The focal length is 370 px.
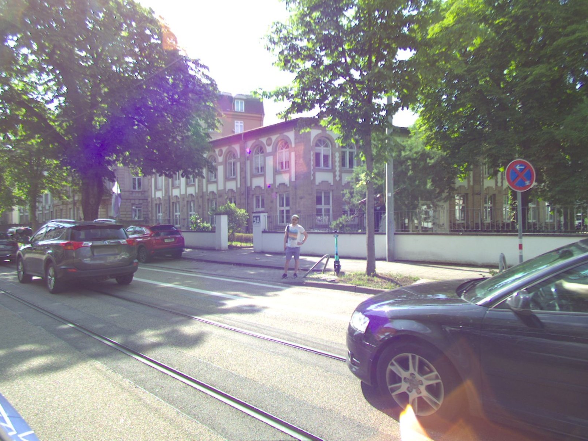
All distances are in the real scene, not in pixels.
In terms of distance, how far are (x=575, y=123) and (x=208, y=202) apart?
959 inches

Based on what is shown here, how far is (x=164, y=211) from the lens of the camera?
34755mm

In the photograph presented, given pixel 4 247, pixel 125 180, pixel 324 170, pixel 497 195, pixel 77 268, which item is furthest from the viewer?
pixel 125 180

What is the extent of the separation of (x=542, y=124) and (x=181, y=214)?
27201mm

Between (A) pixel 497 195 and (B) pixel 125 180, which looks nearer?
(A) pixel 497 195

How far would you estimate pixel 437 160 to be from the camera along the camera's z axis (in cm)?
1792

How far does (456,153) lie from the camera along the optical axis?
63.1 feet

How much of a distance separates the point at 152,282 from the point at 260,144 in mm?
17957

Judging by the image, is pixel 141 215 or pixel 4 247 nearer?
pixel 4 247

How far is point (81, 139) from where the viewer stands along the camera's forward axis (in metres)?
19.8

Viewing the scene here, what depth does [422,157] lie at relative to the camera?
60.3 feet

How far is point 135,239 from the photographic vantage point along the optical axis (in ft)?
28.4

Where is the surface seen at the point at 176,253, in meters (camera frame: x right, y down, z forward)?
(-5.20, 1.42, 16.08)

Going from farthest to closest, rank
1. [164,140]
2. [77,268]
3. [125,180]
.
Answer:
1. [125,180]
2. [164,140]
3. [77,268]

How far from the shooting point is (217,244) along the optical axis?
1964cm

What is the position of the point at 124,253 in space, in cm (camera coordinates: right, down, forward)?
(-389, 74, 835)

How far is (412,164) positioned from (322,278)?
10.8 metres

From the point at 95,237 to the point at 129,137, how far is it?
10.8m

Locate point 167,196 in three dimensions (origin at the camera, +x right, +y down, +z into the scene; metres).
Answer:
(-12.02, -2.20, 34.48)

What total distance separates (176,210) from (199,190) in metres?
4.86

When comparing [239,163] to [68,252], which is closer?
[68,252]

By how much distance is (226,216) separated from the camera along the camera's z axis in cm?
1973

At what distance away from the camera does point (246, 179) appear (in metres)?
27.2
